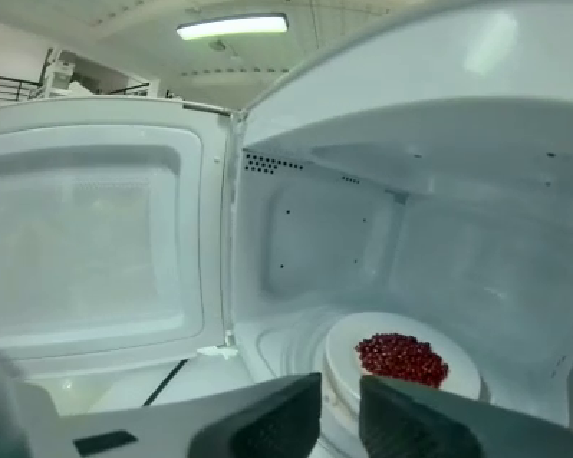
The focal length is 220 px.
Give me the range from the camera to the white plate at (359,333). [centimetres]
19.9 cm

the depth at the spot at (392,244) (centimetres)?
32.9 cm

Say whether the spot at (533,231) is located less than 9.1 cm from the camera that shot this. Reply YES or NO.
NO

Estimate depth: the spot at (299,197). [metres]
0.239 m

